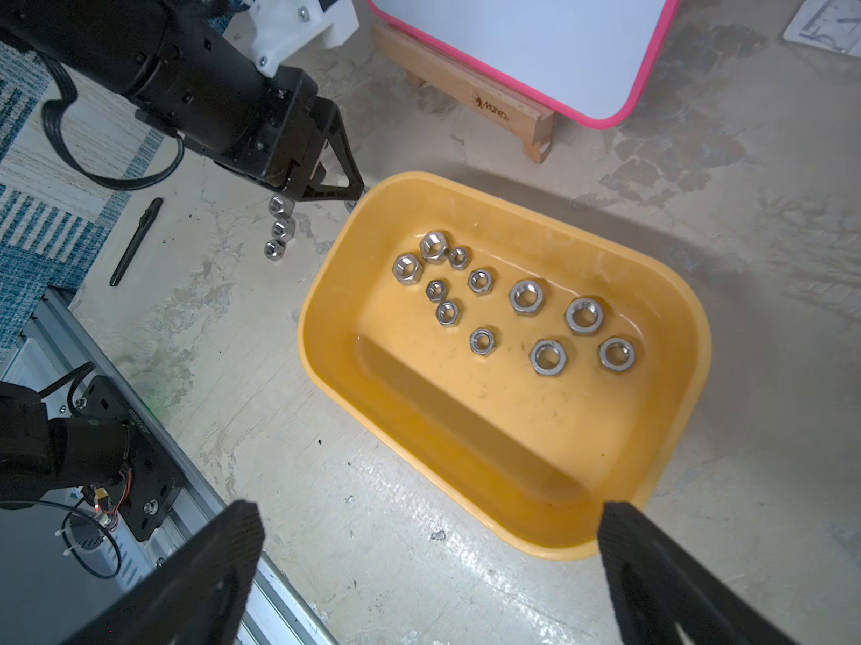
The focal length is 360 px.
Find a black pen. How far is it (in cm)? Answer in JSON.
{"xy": [147, 220], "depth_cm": 49.4}
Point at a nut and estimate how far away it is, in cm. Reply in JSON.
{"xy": [409, 267], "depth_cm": 32.9}
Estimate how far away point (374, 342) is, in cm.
32.4
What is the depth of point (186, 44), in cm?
17.6
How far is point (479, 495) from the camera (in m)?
0.22
